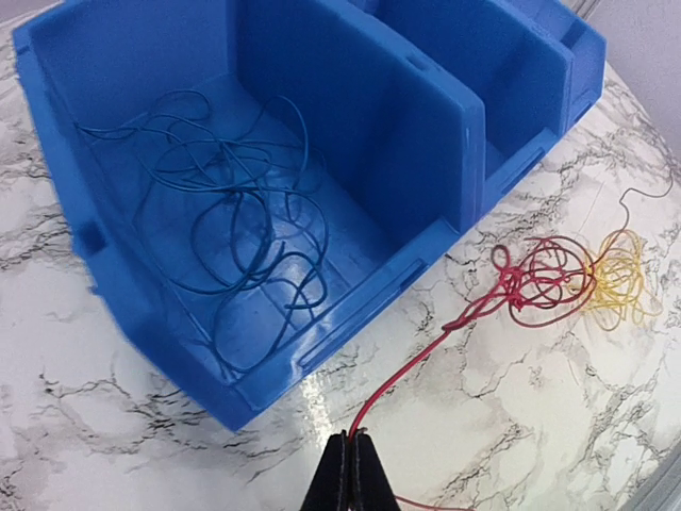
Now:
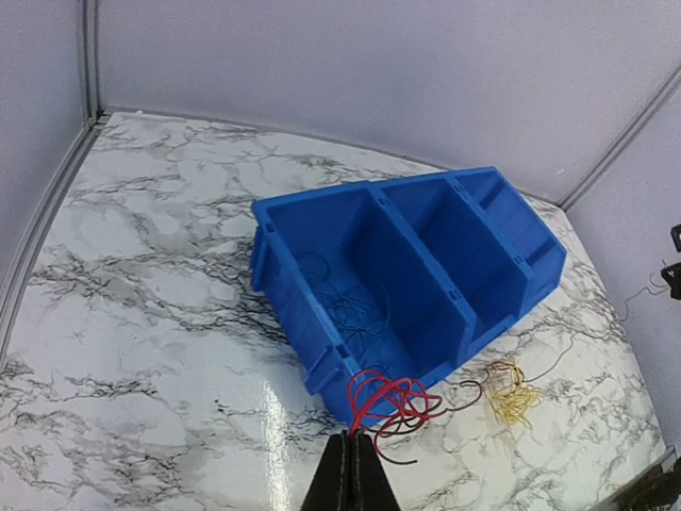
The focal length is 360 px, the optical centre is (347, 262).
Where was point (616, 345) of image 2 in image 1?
[679, 186]
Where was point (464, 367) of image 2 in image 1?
[481, 229]
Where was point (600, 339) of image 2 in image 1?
[661, 177]
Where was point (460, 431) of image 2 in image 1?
[492, 353]
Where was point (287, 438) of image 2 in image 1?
[152, 424]
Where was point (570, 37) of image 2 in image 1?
out of view
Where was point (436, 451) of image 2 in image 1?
[452, 401]
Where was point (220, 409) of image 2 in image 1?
[47, 388]
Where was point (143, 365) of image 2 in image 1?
out of view
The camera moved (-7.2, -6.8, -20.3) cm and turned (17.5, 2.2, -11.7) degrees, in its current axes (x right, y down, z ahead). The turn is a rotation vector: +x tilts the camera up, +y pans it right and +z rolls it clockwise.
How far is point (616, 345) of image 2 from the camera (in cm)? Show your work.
Same point in image 1: (679, 186)
Lens distortion: too large to triangulate
Estimated depth ≈ 62.0 cm
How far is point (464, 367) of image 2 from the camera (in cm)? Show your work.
Same point in image 1: (481, 229)
Lens distortion: too large to triangulate
Estimated depth ≈ 45.4 cm
